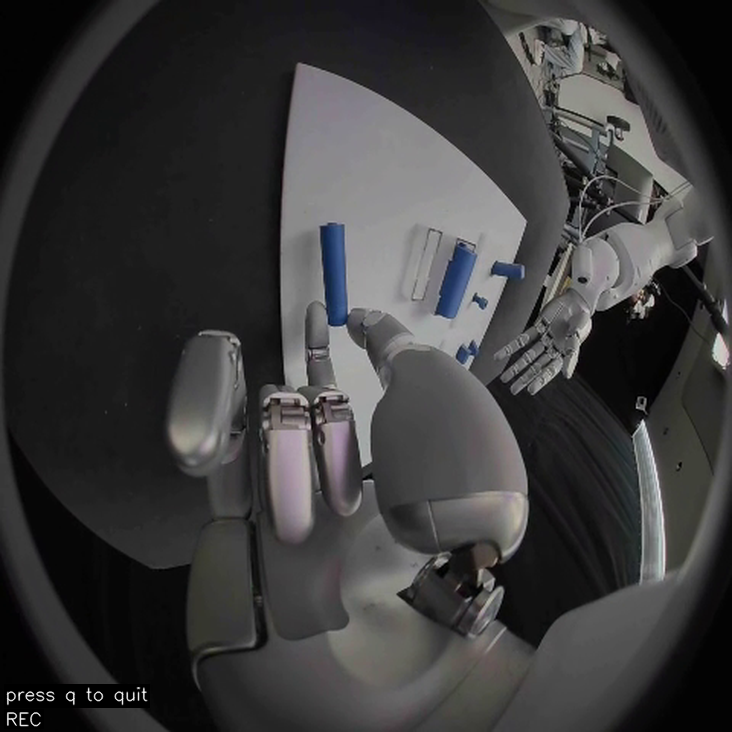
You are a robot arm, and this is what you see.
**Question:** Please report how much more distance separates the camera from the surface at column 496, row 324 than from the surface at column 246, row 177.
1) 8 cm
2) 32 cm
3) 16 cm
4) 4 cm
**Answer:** 2

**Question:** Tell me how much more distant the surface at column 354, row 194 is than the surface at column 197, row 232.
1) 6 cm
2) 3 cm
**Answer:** 2

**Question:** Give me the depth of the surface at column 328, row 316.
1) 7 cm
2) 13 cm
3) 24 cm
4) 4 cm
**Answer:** 2

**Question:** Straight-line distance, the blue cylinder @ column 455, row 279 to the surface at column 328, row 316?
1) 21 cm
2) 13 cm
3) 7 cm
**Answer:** 2

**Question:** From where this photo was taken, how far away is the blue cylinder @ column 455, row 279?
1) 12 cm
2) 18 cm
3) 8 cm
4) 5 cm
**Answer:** 2

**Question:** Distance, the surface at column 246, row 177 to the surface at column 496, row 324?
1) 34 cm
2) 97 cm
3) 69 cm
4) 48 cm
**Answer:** 4

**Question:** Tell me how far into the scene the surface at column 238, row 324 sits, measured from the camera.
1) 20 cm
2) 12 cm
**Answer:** 2

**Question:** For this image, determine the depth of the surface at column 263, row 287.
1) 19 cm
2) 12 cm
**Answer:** 2

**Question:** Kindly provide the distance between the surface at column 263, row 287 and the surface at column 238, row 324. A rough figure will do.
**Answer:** 3 cm

